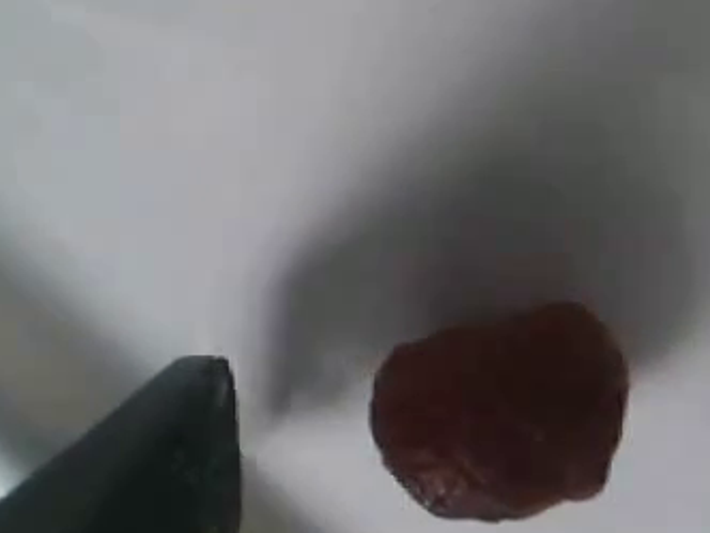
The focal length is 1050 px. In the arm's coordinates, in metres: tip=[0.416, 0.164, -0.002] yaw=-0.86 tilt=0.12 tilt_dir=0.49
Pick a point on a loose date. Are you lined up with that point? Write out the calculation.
Loose date: pixel (501, 409)
Spot straight below the gripper: (507, 438)
Gap right in the picture ≈ -0.001 m
Gap up in the picture ≈ 0.008 m
Picture right, in the arm's axes = (cos(yaw), sin(yaw)) = (cos(-0.86), sin(-0.86)) = (0.652, -0.758)
Picture up, in the arm's axes = (-sin(yaw), cos(yaw)) = (0.758, 0.652)
Move = gap right · picture right + gap up · picture up = -0.001 · (0.652, -0.758) + 0.008 · (0.758, 0.652) = (0.005, 0.006) m
Target = tip + move = (0.416, 0.164) + (0.005, 0.006) = (0.421, 0.170) m
Distance to move = √(0.005² + 0.006²) = 0.008 m
Lined up (within 0.02 m)? 0.008 < 0.02, so yes
